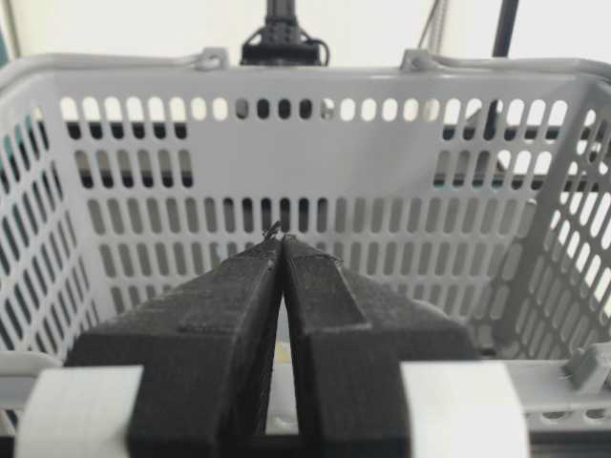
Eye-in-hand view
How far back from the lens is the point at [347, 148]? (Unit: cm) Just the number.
44.6

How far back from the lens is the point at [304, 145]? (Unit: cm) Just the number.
44.2

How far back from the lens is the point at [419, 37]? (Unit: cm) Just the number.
112.6

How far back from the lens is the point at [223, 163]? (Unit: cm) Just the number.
44.9

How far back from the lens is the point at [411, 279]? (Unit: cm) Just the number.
54.0

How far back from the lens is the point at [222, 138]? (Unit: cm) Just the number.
43.7

